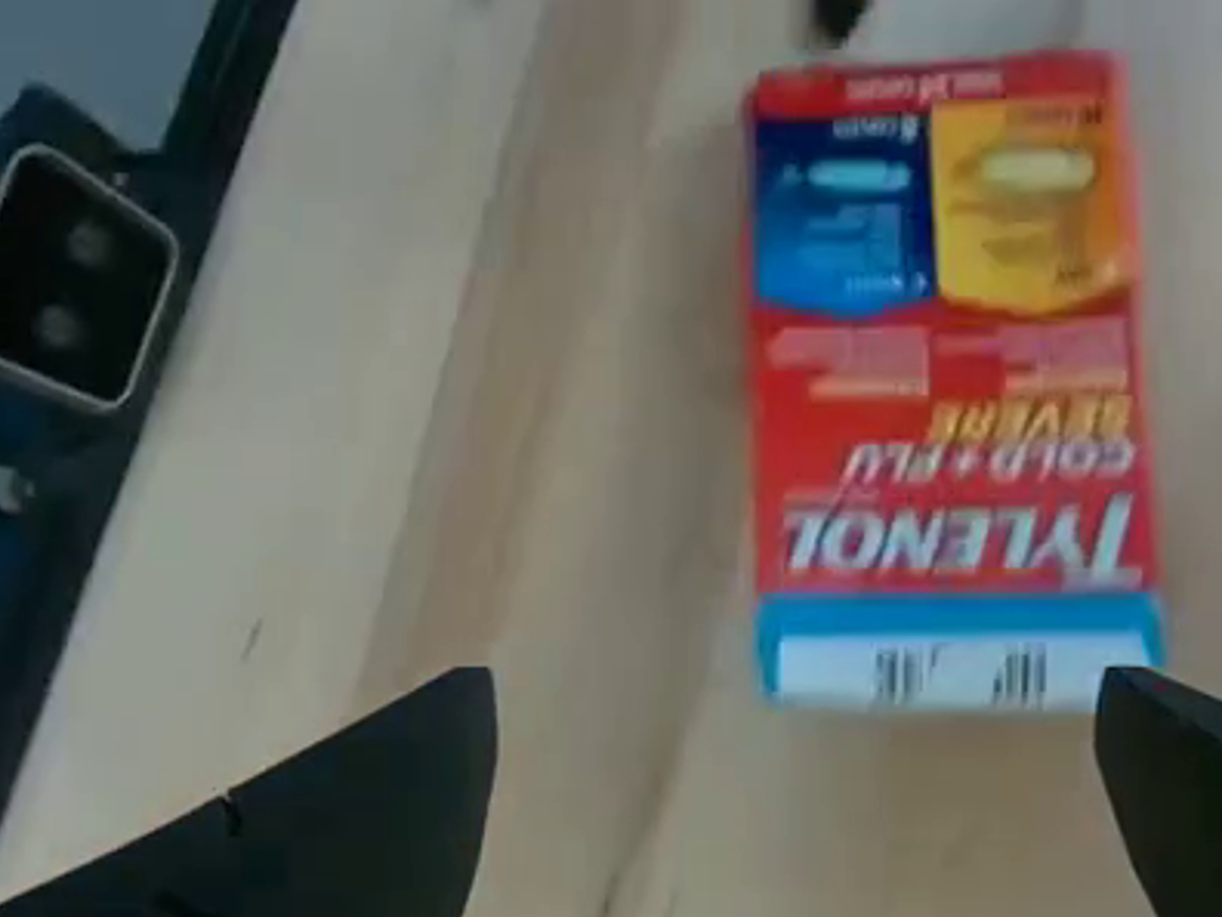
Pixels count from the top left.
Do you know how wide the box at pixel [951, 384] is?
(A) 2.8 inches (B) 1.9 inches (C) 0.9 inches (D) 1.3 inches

A

